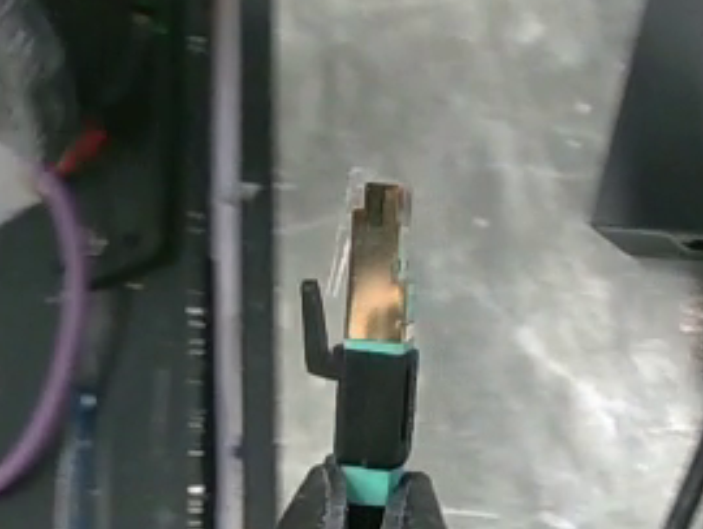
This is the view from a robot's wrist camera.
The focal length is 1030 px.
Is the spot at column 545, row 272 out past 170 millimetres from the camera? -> yes
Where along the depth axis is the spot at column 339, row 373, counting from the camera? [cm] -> 13.6 centimetres
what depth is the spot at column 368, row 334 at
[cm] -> 13.6 centimetres
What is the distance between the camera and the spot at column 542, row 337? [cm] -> 28.5 centimetres
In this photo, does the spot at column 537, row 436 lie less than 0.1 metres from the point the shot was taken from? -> no
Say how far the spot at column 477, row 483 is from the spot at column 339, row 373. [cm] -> 15.9 centimetres
